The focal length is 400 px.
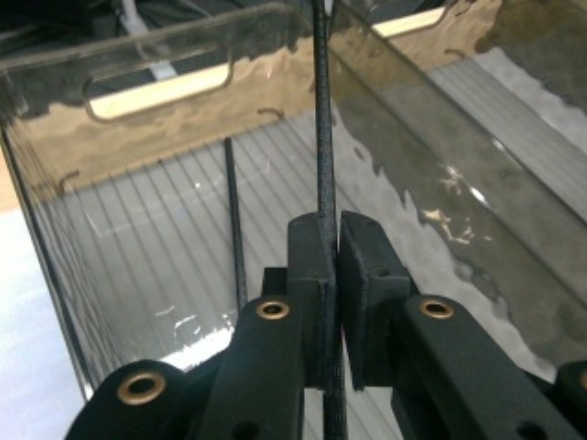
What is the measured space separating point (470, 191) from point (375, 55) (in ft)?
0.343

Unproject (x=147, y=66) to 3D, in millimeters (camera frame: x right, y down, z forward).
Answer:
(-77, -81, 210)

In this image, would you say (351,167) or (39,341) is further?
(351,167)

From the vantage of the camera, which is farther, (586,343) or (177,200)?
(177,200)

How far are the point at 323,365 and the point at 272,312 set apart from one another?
1.7cm

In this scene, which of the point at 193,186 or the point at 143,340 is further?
the point at 193,186

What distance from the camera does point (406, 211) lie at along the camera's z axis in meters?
0.204

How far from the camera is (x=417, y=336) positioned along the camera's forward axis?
65 millimetres

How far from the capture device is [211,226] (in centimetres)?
22.7

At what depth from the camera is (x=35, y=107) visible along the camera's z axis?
197 millimetres

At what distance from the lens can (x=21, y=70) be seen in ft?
0.595

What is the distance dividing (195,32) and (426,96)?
0.126m

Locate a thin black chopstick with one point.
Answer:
(323, 118)

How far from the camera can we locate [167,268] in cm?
21.0

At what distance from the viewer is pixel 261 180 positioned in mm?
247

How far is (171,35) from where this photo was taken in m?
0.205

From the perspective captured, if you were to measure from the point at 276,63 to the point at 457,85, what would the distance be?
162mm

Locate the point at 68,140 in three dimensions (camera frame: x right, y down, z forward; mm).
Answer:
(-124, -44, 219)
